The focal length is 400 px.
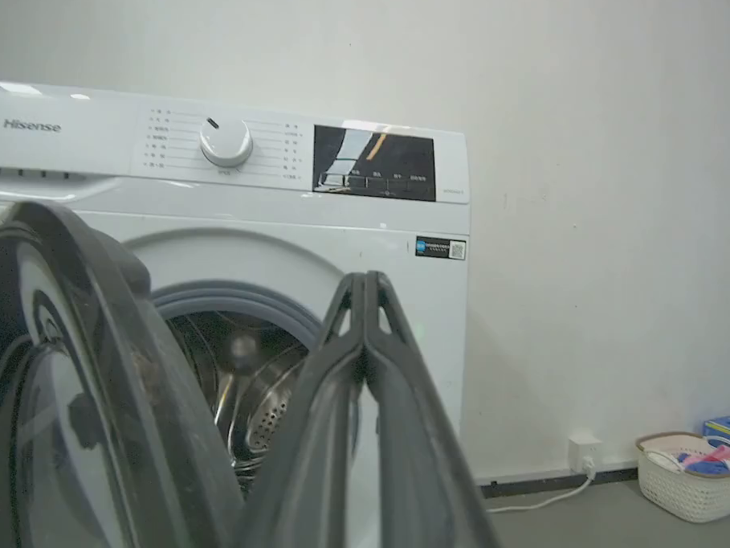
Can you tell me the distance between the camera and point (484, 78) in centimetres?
102.3

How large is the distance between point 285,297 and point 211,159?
17.4 centimetres

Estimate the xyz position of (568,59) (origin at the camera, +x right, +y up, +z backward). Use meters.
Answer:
(0.572, 0.603, -1.052)

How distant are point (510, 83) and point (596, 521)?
120.3cm

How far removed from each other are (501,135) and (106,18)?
1.014 metres

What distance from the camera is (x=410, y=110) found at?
1.002 meters

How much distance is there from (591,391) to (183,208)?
123.2 centimetres

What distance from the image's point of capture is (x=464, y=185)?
0.488 metres

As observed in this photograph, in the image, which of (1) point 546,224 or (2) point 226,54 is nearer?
(2) point 226,54

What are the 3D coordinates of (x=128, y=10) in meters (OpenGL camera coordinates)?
(-0.556, 0.618, -0.882)

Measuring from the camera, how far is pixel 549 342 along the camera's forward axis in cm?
112.9

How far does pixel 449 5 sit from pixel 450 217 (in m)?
0.826

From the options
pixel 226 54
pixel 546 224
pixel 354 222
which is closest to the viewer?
pixel 354 222

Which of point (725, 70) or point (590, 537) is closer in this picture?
point (590, 537)

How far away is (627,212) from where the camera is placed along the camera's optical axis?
112.4 centimetres

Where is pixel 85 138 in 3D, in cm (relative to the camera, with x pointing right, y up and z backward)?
(-29.8, 14.4, -41.1)

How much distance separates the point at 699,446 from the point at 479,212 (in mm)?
997

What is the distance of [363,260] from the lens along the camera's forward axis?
0.458 meters

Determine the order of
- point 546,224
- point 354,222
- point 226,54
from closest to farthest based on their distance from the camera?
1. point 354,222
2. point 226,54
3. point 546,224

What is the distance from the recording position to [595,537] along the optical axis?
96.7 cm

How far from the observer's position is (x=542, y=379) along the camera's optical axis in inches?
44.68

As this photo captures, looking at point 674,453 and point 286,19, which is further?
point 674,453

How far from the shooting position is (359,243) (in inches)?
18.02
